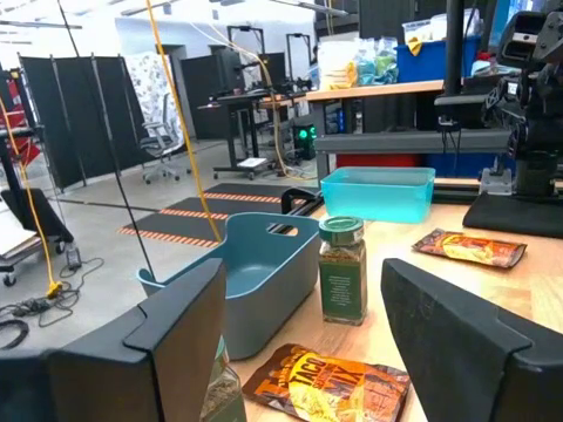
Please report how much more distance separates the camera from the surface at (165,137) than from the surface at (370,196).
A. 1.53 m B. 2.29 m C. 5.12 m D. 3.42 m
Answer:
C.
What's the distance from my viewpoint to the surface at (88,34)?
A. 21.95 m B. 44.32 m C. 5.39 m D. 10.88 m
Answer:
C.
camera to the surface at (67,175) distance pls
A. 3.02 m B. 1.08 m C. 1.81 m D. 5.06 m
Answer:
D.
